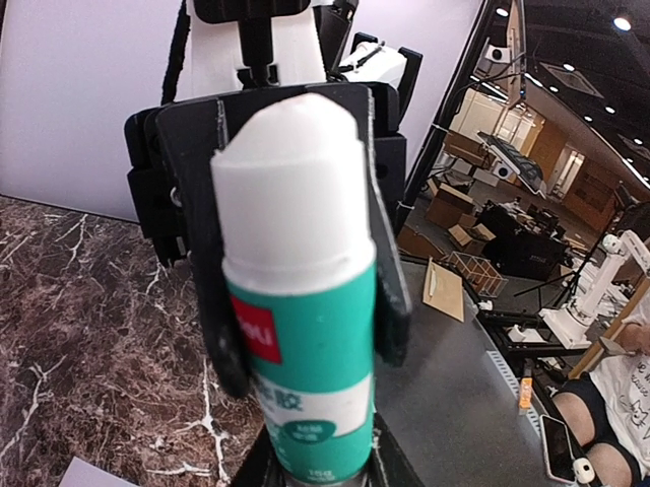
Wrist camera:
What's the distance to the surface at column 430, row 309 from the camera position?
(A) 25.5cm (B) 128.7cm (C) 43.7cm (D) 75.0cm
(D)
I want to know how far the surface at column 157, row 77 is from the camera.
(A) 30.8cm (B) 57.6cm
(B)
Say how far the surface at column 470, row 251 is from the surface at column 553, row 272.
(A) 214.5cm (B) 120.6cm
(B)
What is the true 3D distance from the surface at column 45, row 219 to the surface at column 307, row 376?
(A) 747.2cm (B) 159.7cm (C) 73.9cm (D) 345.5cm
(C)
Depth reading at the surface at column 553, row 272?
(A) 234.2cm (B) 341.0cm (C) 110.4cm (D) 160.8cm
(B)
